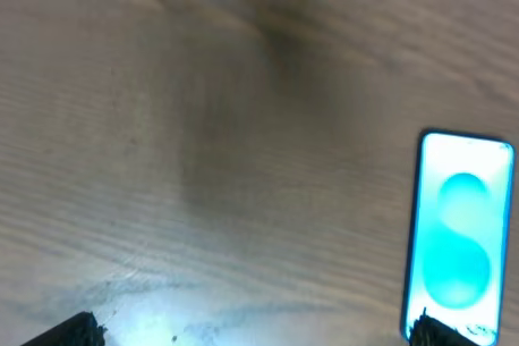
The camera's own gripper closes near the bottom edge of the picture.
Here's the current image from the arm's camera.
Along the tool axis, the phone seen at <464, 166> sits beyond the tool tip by 0.189 meters.
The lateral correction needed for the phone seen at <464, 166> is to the right.
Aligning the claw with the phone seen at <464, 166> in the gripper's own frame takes 0.154 meters right and 0.023 meters down.
